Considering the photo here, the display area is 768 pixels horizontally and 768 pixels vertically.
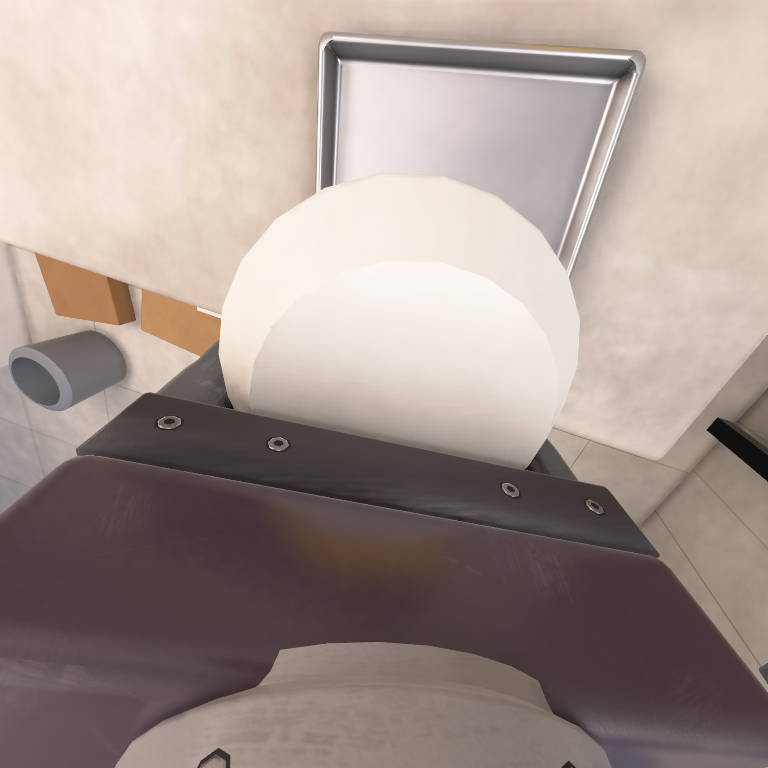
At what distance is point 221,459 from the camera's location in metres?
0.06

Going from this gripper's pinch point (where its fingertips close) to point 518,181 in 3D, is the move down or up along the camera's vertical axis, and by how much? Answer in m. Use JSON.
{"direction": "up", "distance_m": 0.173}

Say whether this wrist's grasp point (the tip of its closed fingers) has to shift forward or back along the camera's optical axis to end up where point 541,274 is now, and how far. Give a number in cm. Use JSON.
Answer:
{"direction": "back", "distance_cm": 11.2}

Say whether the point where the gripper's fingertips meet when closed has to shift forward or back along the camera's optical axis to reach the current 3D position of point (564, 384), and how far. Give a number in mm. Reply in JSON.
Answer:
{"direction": "back", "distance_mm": 104}

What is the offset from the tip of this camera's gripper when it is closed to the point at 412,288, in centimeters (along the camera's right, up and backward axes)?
(0.9, 0.0, 12.1)

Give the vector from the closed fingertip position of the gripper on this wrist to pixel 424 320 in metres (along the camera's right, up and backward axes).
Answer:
(0.012, -0.006, 0.118)

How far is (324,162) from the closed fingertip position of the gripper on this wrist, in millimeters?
248

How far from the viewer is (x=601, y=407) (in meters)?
0.40

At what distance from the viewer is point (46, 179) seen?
1.391 feet

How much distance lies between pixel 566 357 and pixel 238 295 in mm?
78

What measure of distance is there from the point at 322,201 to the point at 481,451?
0.07 m

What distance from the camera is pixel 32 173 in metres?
0.42

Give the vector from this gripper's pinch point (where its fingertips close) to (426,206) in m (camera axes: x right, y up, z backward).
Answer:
(0.012, 0.017, 0.117)

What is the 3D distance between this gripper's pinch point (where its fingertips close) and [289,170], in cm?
29.4

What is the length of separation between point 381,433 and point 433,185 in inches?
2.17

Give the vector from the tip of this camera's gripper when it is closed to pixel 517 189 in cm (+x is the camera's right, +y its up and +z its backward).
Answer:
(13.1, 16.8, -13.8)

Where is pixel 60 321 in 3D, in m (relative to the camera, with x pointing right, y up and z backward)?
(-1.673, 0.323, -1.750)

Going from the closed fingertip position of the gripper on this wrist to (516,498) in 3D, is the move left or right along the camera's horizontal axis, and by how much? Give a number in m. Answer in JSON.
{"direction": "right", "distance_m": 0.032}

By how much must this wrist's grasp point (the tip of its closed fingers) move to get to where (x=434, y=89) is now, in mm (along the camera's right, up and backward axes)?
(49, 247, -120)

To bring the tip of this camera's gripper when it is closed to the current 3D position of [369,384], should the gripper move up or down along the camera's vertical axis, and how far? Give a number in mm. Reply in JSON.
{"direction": "down", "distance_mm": 18}
